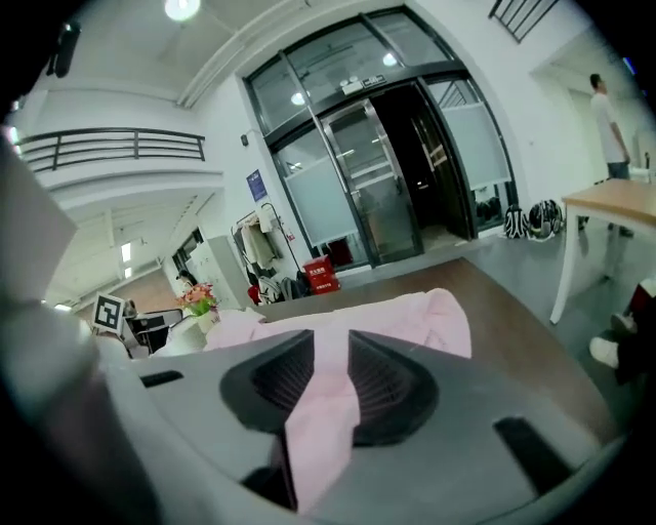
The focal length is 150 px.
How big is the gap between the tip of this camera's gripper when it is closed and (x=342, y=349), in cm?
15.8

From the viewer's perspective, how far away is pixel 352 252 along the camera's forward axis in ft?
8.394

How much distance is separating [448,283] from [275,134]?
2.989 metres

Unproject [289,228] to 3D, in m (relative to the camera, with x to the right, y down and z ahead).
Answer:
(-0.624, -0.436, 2.296)

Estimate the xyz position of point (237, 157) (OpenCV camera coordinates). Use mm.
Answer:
(-1599, -1706, 2149)

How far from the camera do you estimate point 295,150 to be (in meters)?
2.223

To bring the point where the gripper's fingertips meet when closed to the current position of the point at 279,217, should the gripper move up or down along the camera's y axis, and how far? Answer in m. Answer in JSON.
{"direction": "up", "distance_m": 0.613}

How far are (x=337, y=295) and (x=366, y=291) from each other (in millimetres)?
86

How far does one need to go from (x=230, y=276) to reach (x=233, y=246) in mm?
603

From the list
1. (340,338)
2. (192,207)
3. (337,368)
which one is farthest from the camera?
(192,207)

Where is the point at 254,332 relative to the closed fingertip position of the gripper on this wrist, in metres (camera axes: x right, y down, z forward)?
(-0.179, 0.134, 0.229)

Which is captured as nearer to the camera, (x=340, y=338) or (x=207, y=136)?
(x=340, y=338)

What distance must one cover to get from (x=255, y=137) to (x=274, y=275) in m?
2.346

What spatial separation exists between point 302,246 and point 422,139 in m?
2.702

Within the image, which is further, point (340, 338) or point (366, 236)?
point (366, 236)

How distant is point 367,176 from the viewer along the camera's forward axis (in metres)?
2.032

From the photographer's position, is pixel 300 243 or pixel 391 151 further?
pixel 300 243

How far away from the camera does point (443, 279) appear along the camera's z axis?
0.987ft

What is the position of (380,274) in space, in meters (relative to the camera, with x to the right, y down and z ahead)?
(0.722, 0.253, 2.146)

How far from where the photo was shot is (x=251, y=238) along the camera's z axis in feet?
6.582

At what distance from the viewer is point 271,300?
7.584 feet

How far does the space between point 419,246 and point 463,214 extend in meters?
0.819

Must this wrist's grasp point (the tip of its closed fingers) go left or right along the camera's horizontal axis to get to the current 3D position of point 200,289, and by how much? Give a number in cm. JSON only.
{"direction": "left", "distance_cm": 48.5}

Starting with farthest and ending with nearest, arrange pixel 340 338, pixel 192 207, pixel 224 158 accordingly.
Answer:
pixel 192 207 > pixel 224 158 > pixel 340 338

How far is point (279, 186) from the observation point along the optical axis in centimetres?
230.4

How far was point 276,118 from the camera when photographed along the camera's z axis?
83.64 inches

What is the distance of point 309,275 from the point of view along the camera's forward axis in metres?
2.116
